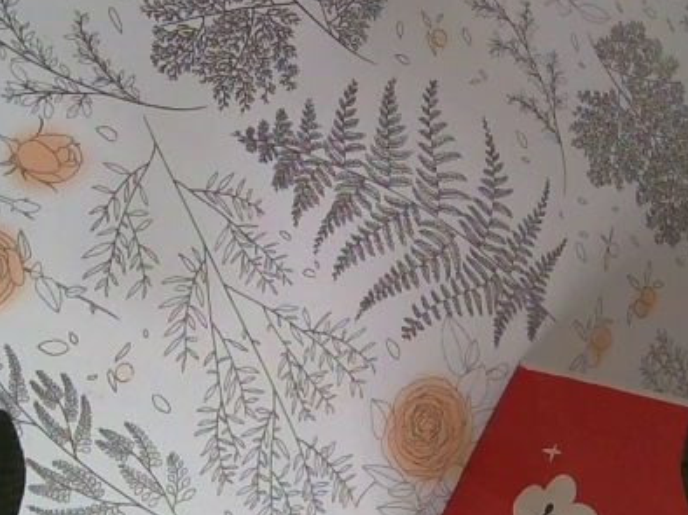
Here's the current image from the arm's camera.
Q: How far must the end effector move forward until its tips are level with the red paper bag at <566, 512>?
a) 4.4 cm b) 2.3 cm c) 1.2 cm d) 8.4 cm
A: d
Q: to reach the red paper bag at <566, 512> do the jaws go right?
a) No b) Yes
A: b
